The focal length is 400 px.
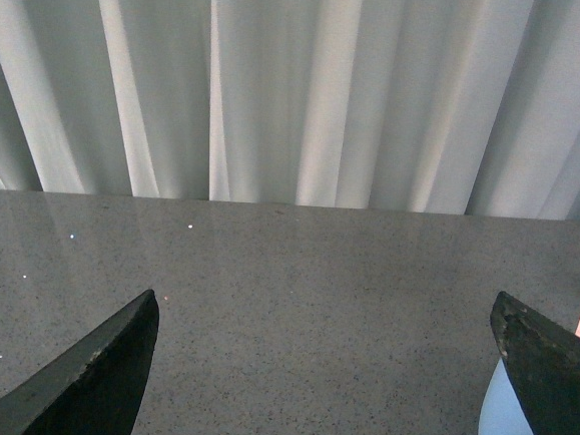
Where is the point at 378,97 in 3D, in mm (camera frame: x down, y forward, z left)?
(-171, 574, -126)

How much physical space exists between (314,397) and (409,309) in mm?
171

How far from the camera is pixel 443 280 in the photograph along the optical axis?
530 mm

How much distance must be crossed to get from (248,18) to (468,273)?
0.45m

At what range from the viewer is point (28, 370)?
383 mm

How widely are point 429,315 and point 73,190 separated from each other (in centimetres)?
59.9

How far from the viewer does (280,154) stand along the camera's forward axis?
0.66m

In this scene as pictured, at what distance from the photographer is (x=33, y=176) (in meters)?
0.70

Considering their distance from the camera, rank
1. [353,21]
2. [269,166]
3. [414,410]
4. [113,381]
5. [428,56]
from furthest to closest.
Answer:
[269,166], [428,56], [353,21], [414,410], [113,381]

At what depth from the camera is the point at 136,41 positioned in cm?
52.6

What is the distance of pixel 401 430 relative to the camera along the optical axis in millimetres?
349

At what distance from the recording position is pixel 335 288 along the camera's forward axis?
506 millimetres

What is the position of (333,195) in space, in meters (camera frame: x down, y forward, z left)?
(-0.036, 0.672, -0.072)

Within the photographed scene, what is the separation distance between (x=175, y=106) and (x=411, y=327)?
45.9 cm

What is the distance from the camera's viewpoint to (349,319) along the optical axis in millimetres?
461

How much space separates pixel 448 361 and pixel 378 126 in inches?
13.46

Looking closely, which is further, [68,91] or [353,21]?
[68,91]

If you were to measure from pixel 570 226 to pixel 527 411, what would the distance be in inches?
27.85

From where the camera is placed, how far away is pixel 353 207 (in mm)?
686

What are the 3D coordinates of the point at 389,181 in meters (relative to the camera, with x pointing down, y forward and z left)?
(-0.059, 0.673, -0.166)

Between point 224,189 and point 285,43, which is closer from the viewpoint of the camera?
point 285,43

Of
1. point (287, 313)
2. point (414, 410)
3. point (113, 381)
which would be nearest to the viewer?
point (113, 381)
